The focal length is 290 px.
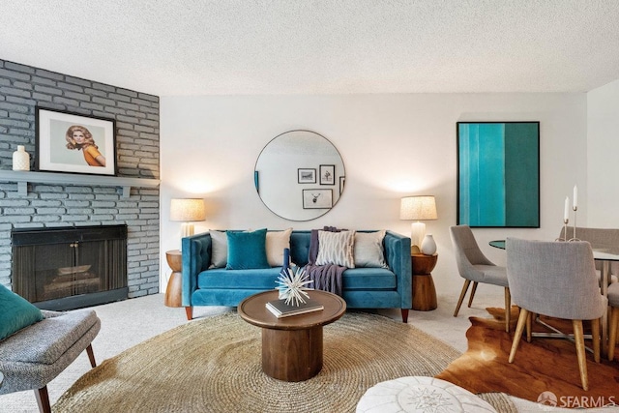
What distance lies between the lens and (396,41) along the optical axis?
248 cm

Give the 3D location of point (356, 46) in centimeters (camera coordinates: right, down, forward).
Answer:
(42, -143, 257)

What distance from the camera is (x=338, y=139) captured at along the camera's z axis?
3691mm

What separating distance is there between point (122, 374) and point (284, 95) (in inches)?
128

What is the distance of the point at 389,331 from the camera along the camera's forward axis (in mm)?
2488

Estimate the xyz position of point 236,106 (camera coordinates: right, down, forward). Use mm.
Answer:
(-945, -1289, 3705)

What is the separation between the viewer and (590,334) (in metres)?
2.43

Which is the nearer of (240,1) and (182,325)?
(240,1)

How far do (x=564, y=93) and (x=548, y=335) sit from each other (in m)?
3.04

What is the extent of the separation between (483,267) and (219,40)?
10.6 ft

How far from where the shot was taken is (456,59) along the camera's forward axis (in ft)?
9.12

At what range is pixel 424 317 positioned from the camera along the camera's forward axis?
9.20 ft

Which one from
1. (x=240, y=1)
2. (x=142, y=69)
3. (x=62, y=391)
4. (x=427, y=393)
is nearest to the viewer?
(x=427, y=393)

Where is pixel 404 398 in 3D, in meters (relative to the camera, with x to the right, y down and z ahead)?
(0.33, 0.67, 1.00)

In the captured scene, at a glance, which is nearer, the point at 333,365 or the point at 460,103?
the point at 333,365

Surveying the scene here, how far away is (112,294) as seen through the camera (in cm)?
334

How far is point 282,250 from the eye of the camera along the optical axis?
3.16 metres

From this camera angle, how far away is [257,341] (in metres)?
2.28

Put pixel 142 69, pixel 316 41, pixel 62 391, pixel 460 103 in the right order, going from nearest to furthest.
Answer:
pixel 62 391, pixel 316 41, pixel 142 69, pixel 460 103

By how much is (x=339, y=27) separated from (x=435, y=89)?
1.78 meters

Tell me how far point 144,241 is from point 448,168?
12.9ft

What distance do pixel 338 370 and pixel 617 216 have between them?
3733 mm
